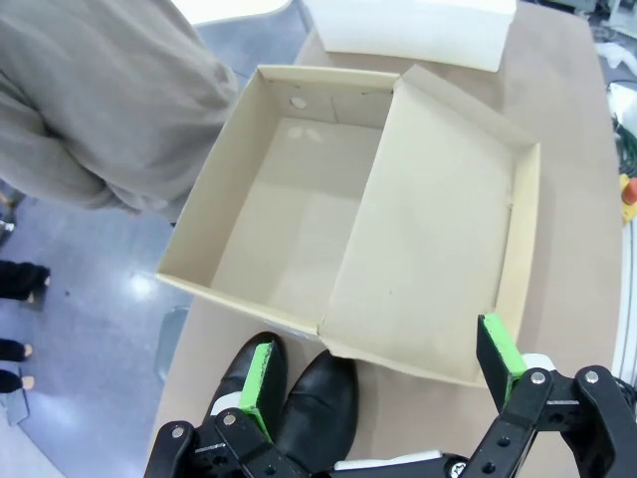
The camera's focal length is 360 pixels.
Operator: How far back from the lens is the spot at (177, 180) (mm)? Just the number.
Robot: 599
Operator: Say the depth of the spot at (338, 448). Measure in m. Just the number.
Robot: 0.362
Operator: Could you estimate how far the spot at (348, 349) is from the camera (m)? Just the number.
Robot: 0.329
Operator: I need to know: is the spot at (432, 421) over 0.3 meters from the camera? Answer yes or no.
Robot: Yes.
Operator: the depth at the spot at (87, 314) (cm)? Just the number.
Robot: 167.4
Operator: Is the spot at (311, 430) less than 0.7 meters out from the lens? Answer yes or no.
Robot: Yes.
